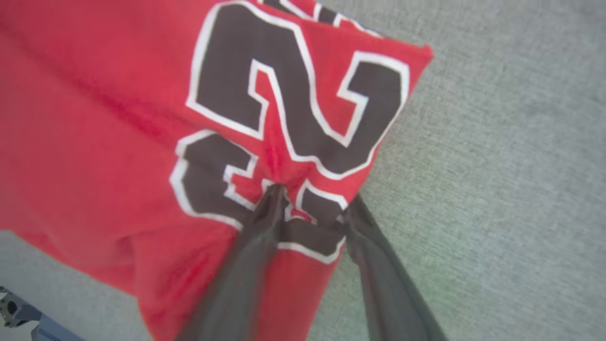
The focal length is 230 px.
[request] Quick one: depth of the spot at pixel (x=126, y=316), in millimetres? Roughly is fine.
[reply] 117 millimetres
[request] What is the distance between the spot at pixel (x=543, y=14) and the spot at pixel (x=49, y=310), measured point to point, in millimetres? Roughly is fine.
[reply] 270 millimetres
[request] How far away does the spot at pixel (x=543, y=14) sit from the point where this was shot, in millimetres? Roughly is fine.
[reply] 78 millimetres
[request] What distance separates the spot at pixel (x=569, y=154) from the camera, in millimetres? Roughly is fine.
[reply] 82 millimetres
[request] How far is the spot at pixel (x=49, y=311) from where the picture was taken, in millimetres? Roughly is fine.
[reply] 122 millimetres
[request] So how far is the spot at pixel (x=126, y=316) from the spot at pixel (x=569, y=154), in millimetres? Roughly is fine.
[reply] 210 millimetres
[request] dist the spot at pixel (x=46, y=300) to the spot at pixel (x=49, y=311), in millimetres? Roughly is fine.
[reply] 7 millimetres
